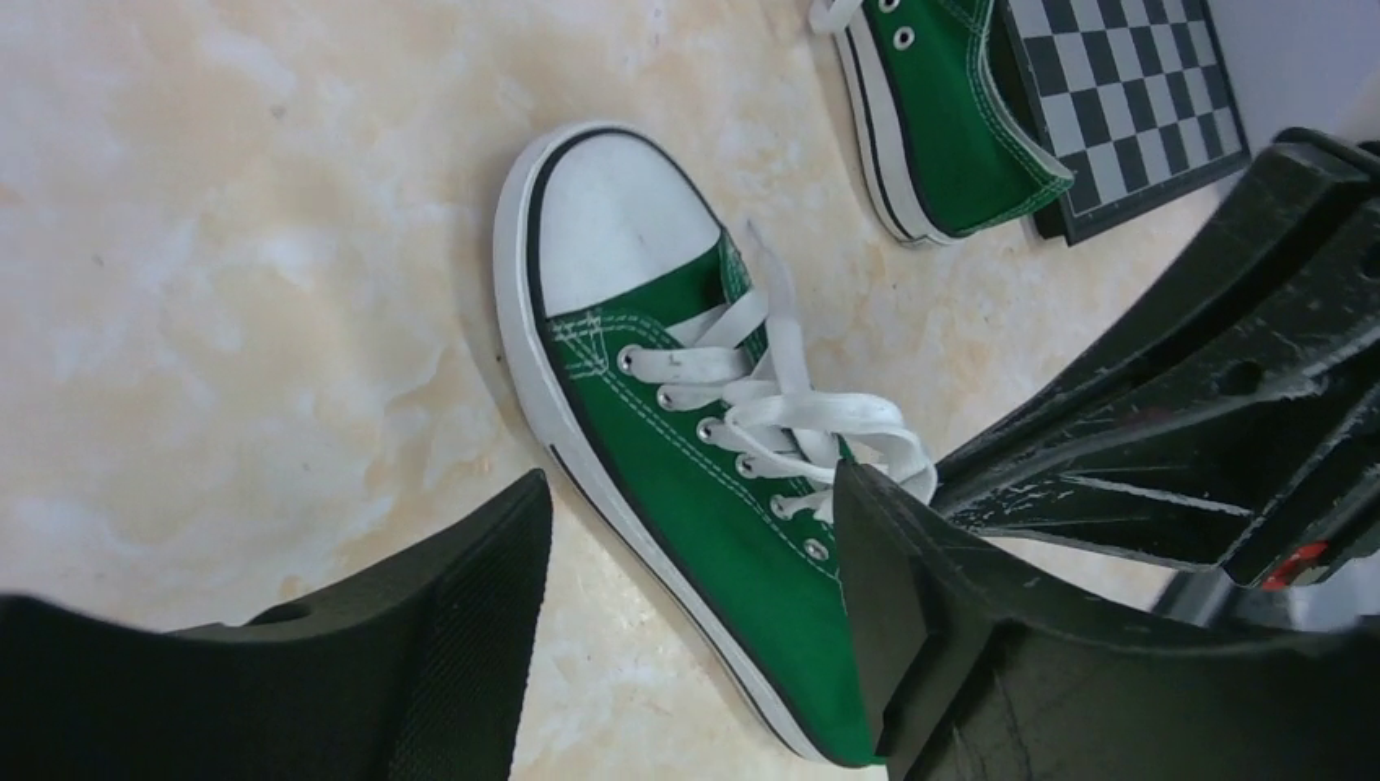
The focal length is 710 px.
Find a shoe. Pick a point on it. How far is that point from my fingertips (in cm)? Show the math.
Where the fingertips would meet: at (701, 482), depth ≈ 14.9 cm
Shoe: at (682, 422), depth ≈ 22.8 cm
Ahead = object depth - fingertip depth = 22.8 - 14.9 = 7.9 cm
Right of the fingertips ≈ -0.6 cm
Down from the fingertips ≈ -0.9 cm
Total distance = √(ahead² + right² + down²) = √(7.9² + (-0.6)² + (-0.9)²) = 8.0 cm
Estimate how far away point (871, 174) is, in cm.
33.8
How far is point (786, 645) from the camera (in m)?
0.245
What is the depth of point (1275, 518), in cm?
17.5
